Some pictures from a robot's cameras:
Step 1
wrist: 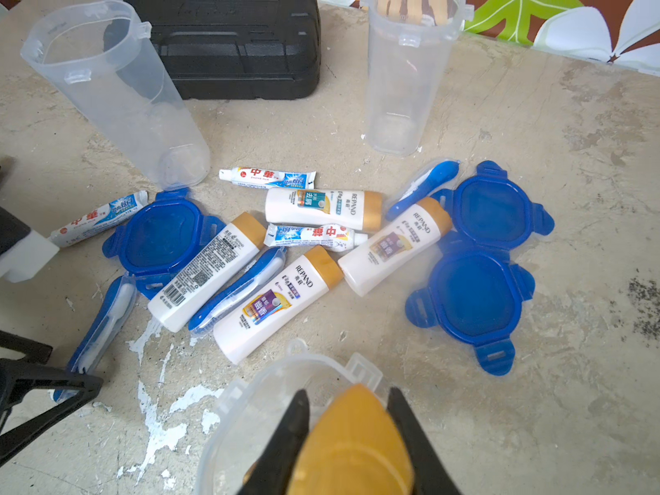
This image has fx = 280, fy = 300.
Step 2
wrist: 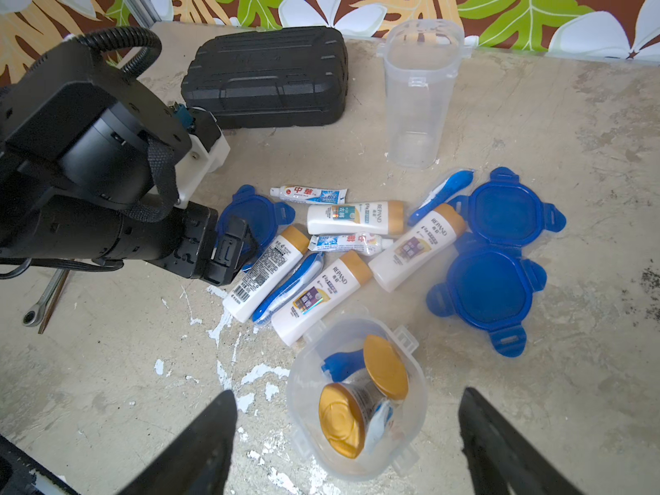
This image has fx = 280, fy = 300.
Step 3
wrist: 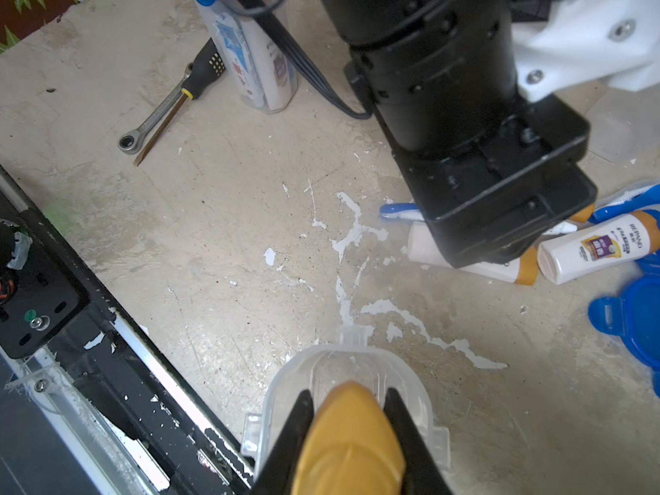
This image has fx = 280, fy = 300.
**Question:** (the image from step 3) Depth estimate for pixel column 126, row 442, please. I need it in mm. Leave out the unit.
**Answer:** 247

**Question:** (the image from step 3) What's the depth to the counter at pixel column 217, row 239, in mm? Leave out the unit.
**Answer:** 298

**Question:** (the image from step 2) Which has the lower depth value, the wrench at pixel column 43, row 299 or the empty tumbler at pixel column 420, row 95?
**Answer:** empty tumbler

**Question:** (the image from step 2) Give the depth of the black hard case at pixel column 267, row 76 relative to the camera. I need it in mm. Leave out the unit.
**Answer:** 403

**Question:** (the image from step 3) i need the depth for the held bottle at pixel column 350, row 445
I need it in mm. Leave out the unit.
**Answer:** 63

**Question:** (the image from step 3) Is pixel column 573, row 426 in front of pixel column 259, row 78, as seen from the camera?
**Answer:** Yes.

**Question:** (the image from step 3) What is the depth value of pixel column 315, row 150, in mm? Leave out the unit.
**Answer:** 323

